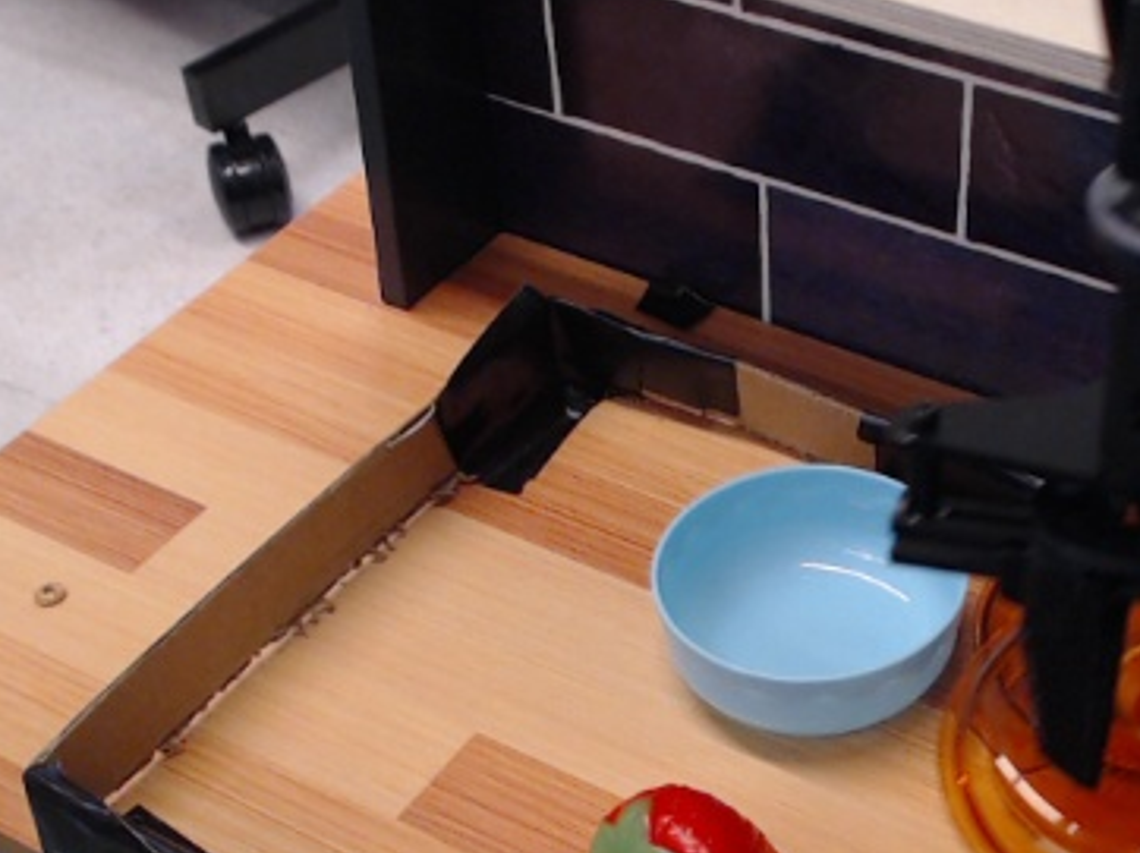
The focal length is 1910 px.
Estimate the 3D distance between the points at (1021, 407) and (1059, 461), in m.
0.019
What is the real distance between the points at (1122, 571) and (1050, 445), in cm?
2.7
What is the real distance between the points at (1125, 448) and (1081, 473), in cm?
0.9
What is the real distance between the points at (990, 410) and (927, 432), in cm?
1.4
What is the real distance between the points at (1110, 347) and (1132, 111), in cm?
3.7
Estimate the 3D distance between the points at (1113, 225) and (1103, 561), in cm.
6.6
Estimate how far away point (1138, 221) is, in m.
0.288
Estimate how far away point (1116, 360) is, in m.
0.304
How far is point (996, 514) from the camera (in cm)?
34.0
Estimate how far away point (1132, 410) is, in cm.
30.8
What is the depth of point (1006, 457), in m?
0.323
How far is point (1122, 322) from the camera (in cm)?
30.0
